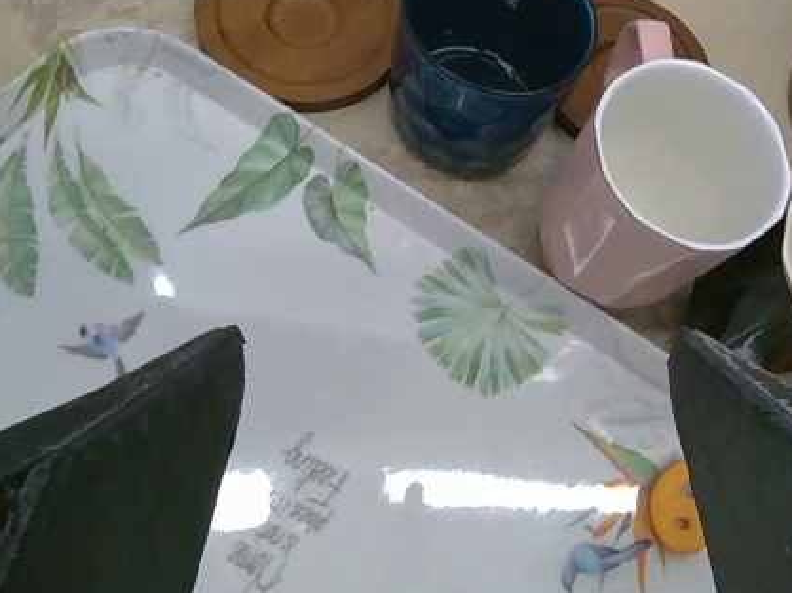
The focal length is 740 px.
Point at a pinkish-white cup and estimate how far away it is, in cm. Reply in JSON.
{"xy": [675, 177], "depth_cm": 32.5}
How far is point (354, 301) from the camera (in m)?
0.34
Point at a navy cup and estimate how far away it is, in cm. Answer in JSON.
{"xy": [496, 21], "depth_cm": 37.4}
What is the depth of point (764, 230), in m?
0.27
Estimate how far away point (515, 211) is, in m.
0.38
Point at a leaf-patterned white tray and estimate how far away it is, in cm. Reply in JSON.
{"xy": [454, 445], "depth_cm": 32.3}
